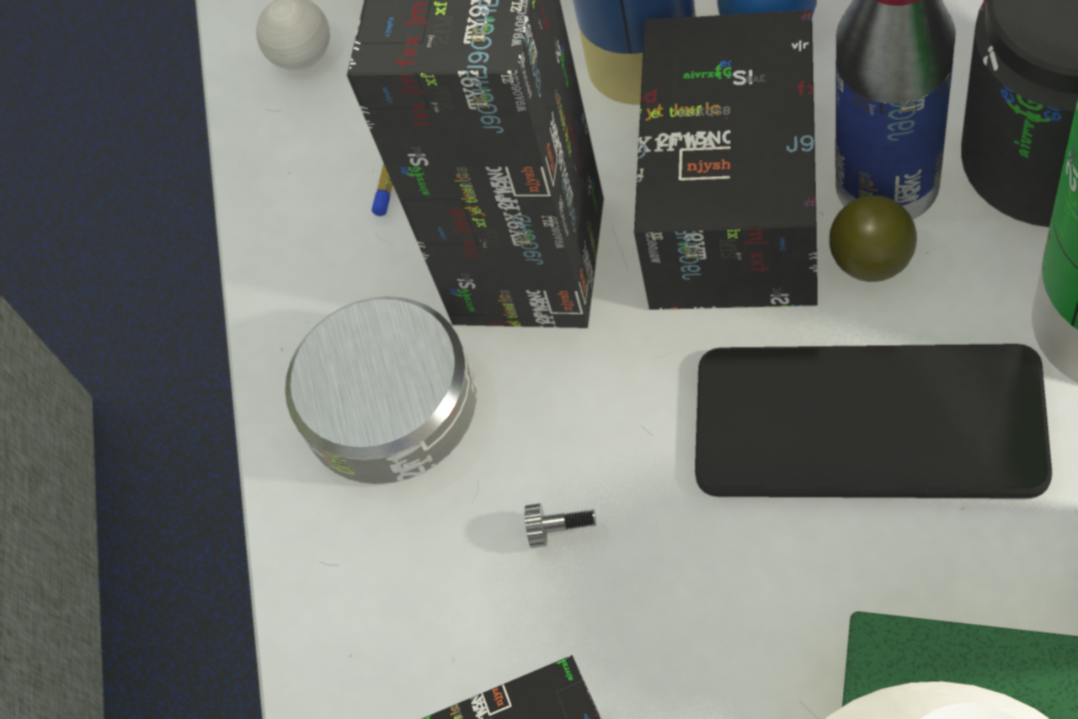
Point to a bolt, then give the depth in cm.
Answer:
(552, 523), 66.3 cm

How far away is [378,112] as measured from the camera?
1.950 ft

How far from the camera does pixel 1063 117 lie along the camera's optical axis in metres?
0.635

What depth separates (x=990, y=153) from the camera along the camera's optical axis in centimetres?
68.5

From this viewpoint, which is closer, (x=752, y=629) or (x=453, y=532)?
(x=752, y=629)

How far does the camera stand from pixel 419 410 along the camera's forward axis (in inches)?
26.66

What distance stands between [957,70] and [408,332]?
0.309m

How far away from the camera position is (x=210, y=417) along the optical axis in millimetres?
1527

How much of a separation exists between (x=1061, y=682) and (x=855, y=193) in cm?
25.1

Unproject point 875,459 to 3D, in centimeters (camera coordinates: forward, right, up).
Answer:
(65.8, 14.6, -4.3)

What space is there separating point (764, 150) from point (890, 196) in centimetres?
7.1

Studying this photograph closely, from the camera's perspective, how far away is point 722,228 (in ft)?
2.164

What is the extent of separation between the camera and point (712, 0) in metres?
0.812

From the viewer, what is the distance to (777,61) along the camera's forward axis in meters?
0.699

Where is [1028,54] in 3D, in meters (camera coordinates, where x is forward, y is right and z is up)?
(0.623, 0.201, 0.126)

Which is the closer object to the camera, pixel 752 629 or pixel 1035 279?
pixel 752 629

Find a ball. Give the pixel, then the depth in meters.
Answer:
[872, 238], 0.680 meters

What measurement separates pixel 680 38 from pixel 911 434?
8.46 inches

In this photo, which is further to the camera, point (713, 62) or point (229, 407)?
point (229, 407)
